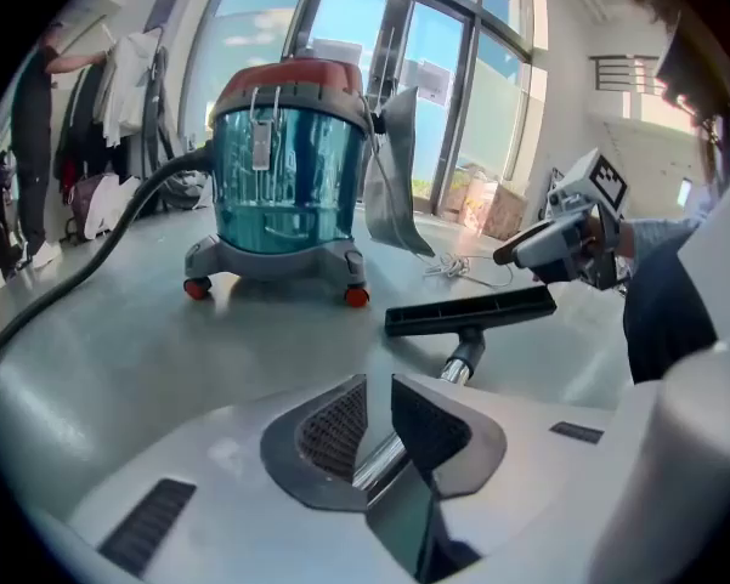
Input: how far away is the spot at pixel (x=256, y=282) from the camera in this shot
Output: The spot at pixel (x=256, y=282) lies at roughly 372 mm from the camera.
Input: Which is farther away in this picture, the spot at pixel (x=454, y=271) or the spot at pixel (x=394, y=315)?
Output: Checking the spot at pixel (x=454, y=271) against the spot at pixel (x=394, y=315), the farther from the camera turns out to be the spot at pixel (x=454, y=271).
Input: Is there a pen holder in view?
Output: No
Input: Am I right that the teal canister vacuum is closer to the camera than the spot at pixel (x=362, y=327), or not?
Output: Yes
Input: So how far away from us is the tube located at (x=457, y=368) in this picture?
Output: The distance from the camera to the tube located at (x=457, y=368) comes out to 197 mm.
